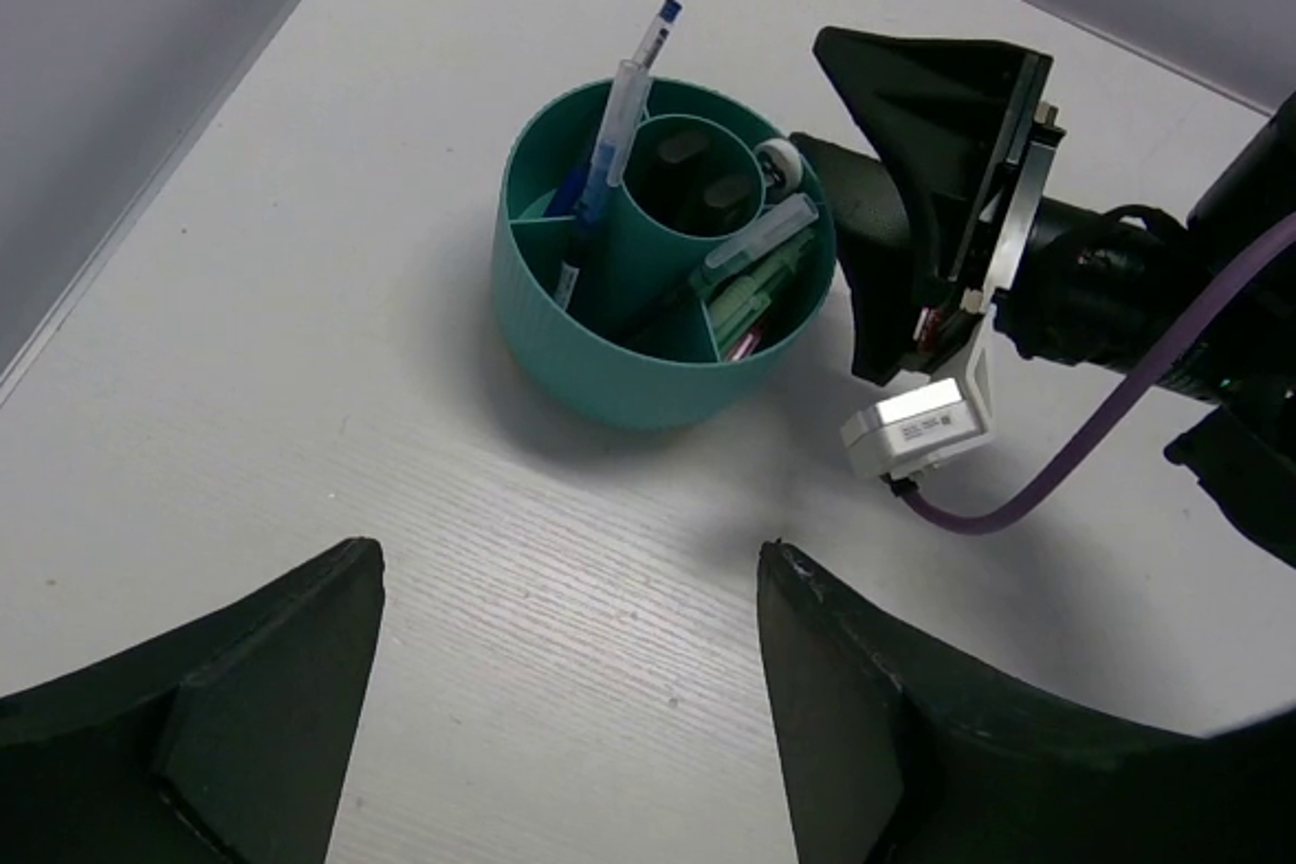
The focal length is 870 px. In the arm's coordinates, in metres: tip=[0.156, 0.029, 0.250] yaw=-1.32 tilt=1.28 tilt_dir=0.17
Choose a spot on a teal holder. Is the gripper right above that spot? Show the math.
Teal holder: pixel (665, 385)
Spot straight below the gripper: (452, 708)
Gap right in the image ≈ 0.074 m
Gap up in the image ≈ 0.125 m
Image right, in the arm's axes = (cos(yaw), sin(yaw)) = (cos(-1.32), sin(-1.32)) = (0.248, -0.969)
Image up, in the arm's axes = (-sin(yaw), cos(yaw)) = (0.969, 0.248)
Move = gap right × image right + gap up × image up = 0.074 × (0.248, -0.969) + 0.125 × (0.969, 0.248) = (0.139, -0.041) m
Goal = tip + move = (0.156, 0.029) + (0.139, -0.041) = (0.295, -0.012) m
Length of the move = √(0.139² + (-0.041)²) = 0.145 m
Lined up (within 0.02 m)? 0.145 ≥ 0.02, so no
